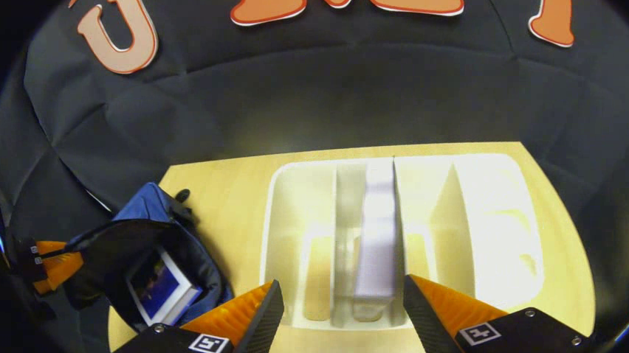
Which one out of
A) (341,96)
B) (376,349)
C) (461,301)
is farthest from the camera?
(341,96)

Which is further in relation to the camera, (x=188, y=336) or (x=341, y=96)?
(x=341, y=96)

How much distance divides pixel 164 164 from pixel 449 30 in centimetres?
75.2

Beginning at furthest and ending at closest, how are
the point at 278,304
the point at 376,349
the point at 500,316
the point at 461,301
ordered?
the point at 376,349
the point at 278,304
the point at 461,301
the point at 500,316

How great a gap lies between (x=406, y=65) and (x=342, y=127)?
0.693ft

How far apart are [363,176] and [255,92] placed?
11.16 inches

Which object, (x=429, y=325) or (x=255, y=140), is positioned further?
(x=255, y=140)

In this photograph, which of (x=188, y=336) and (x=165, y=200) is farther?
(x=165, y=200)

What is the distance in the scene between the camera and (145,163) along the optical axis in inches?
21.78

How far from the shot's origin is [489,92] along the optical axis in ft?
1.08

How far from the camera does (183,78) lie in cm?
38.6

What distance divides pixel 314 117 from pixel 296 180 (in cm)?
20.7

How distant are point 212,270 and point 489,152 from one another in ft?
2.21

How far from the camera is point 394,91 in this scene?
0.39 meters

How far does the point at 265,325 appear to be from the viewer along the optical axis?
0.10 m

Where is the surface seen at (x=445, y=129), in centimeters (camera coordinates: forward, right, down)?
(45.6, 28.9, -12.1)

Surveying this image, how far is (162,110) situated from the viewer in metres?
0.45

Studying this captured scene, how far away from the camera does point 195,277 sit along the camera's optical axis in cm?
36.4

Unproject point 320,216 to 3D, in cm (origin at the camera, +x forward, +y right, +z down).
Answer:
(40.3, 0.9, 7.8)

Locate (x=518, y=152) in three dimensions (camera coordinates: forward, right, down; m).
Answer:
(0.433, 0.520, -0.074)

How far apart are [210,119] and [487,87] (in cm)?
58.7

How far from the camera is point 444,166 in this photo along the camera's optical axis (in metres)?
0.28

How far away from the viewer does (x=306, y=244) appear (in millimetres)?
417
